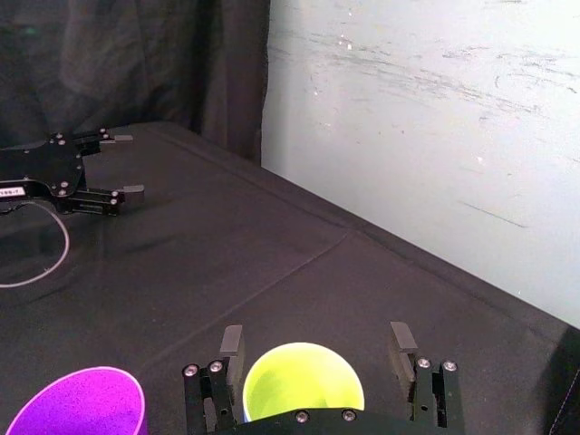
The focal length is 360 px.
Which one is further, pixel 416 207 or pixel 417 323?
pixel 416 207

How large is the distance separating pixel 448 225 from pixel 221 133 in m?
0.58

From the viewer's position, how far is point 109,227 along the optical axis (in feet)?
1.52

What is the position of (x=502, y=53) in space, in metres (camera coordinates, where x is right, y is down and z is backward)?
(0.316, -0.257, -0.534)

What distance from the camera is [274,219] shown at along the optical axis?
0.50 metres

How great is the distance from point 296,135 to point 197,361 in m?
0.72

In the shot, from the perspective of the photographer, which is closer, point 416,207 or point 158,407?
point 158,407

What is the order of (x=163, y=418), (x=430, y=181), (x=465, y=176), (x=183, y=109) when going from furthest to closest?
(x=183, y=109) > (x=430, y=181) > (x=465, y=176) > (x=163, y=418)

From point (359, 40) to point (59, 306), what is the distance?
0.68m

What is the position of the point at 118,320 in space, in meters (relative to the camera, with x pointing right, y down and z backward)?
(-0.167, 0.092, -0.337)

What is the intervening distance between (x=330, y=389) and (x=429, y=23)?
0.61 m

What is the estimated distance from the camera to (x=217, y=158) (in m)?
0.66

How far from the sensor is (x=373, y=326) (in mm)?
345

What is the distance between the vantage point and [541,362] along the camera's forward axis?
319 millimetres

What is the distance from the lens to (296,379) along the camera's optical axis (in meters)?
0.23

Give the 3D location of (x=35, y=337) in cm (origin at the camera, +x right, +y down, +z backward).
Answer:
(-23.0, 10.2, -31.6)

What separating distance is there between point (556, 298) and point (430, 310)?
0.38 meters

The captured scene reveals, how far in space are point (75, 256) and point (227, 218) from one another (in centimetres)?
18.8

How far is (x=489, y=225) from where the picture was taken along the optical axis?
2.095 feet

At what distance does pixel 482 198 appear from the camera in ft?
2.07

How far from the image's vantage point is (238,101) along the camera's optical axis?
0.85 metres

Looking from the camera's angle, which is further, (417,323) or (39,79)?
(39,79)

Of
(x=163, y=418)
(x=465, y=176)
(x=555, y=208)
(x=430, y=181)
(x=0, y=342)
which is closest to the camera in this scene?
(x=163, y=418)
